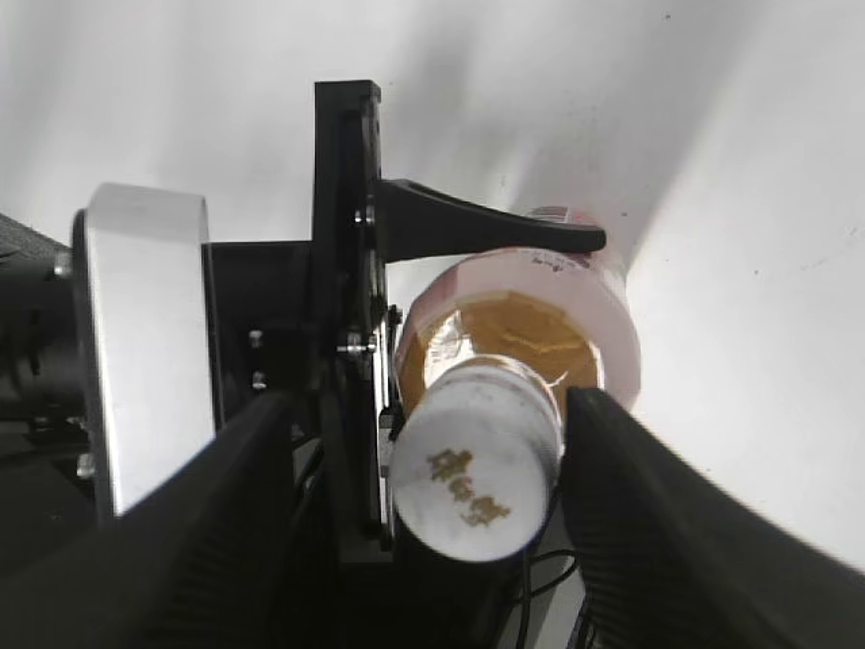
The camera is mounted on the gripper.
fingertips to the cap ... 1.2 centimeters
